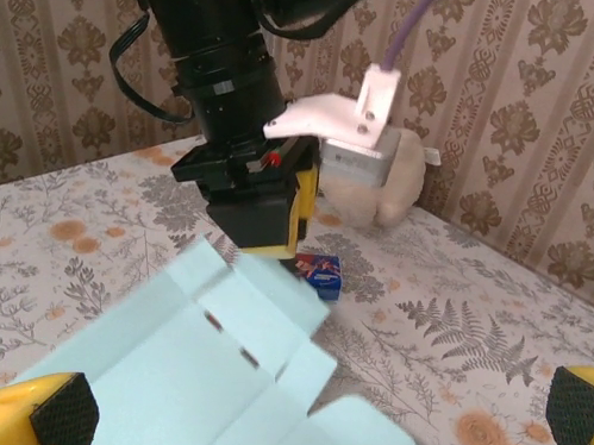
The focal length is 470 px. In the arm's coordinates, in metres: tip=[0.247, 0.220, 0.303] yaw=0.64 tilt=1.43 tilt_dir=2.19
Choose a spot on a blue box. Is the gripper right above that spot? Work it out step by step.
Blue box: at (318, 269)
Going straight down, the gripper lands: below the image
Gap right in the image ≈ 0.035 m
Gap up in the image ≈ 0.345 m
Image right, in the arm's axes = (cos(yaw), sin(yaw)) = (cos(0.64), sin(0.64)) = (0.802, 0.597)
Image up, in the arm's axes = (-sin(yaw), cos(yaw)) = (-0.597, 0.802)
Move = gap right × image right + gap up × image up = 0.035 × (0.802, 0.597) + 0.345 × (-0.597, 0.802) = (-0.178, 0.298) m
New position = tip + move = (0.247, 0.220) + (-0.178, 0.298) = (0.069, 0.518) m
Length of the move = √((-0.178)² + 0.298²) = 0.347 m
Lined up (within 0.02 m)? 0.347 ≥ 0.02, so no
